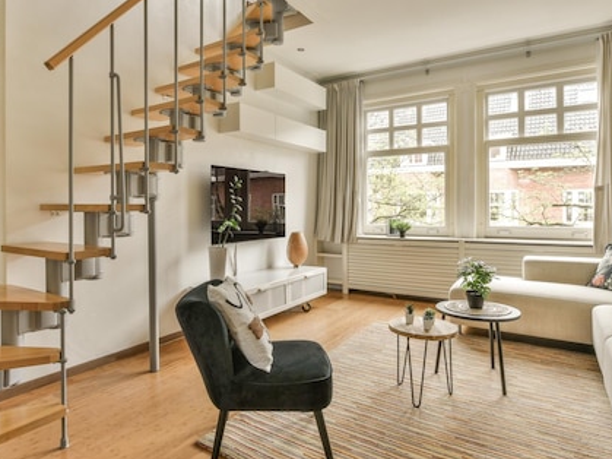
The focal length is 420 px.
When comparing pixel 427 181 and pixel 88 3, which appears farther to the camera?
pixel 427 181

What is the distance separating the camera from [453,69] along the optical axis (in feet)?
16.4

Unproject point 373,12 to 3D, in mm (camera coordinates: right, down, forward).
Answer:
(572, -1880, 3640)

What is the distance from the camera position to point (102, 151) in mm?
2928

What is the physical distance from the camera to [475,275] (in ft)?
9.55

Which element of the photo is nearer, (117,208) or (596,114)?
(117,208)

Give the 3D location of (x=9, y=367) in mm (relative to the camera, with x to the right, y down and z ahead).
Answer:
(-1271, 590, 1745)

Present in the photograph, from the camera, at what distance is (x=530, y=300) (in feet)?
11.7

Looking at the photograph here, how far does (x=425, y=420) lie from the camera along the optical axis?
7.75ft

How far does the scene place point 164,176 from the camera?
3.38 metres

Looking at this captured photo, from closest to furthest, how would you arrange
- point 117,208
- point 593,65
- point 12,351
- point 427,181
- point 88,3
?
1. point 12,351
2. point 117,208
3. point 88,3
4. point 593,65
5. point 427,181

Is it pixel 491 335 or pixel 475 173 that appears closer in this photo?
pixel 491 335

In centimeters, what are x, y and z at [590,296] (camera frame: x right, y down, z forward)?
(216, 50, 345)

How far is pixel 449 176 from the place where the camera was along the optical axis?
16.7 ft

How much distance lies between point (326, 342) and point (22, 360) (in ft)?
7.72

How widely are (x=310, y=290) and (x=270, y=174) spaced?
1.32m

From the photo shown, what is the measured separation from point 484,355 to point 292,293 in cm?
180

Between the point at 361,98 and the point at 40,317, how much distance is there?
447 centimetres

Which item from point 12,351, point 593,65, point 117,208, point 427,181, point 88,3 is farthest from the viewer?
point 427,181

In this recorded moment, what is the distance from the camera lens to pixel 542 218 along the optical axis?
4734 mm

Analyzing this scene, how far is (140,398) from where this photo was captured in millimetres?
2532

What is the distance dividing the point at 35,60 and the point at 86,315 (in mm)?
1699

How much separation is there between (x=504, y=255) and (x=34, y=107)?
4.47 m
